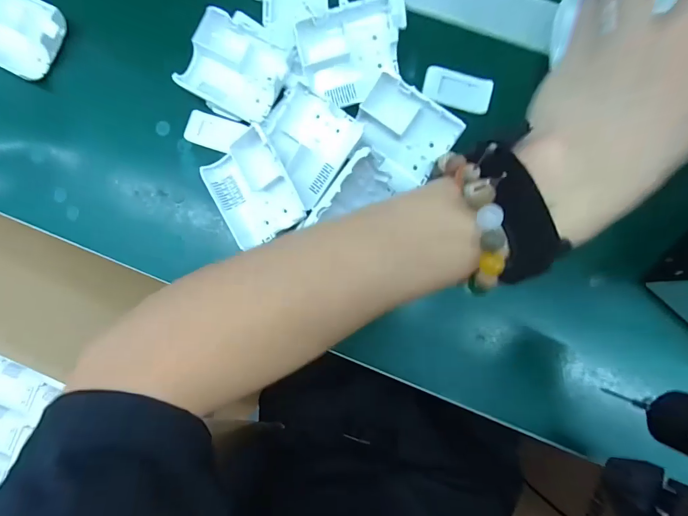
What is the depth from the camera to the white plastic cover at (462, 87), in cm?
30.2
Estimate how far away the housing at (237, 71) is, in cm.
30.7
